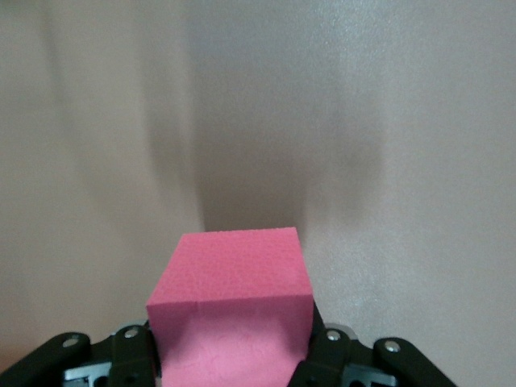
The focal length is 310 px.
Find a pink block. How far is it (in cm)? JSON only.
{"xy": [230, 305], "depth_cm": 11.3}
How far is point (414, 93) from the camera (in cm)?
17.2
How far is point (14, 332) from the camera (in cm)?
26.7
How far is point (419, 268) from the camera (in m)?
0.19
